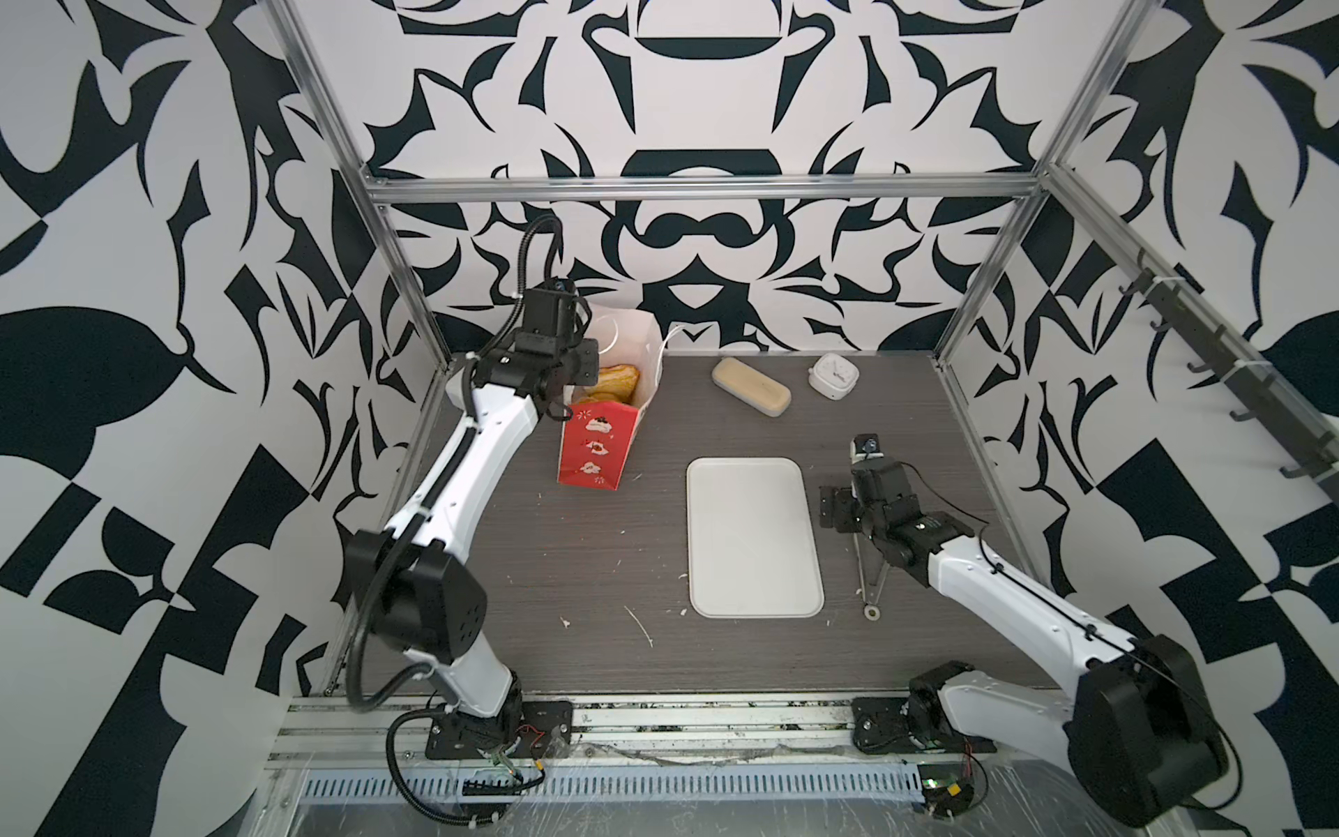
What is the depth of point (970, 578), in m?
0.547
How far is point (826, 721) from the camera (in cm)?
76.5
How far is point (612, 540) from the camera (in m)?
0.953
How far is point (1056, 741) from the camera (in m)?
0.483
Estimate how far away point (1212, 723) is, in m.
0.418
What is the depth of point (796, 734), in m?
0.749
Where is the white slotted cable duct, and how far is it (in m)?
(739, 780), 0.715 m
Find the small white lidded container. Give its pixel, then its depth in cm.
(834, 376), 114.8 cm
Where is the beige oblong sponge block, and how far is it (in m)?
(744, 384), 1.140 m
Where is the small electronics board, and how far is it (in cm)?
(946, 789), 71.0 cm
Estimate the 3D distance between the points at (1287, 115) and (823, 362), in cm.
71.3
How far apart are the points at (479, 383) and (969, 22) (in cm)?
87.2
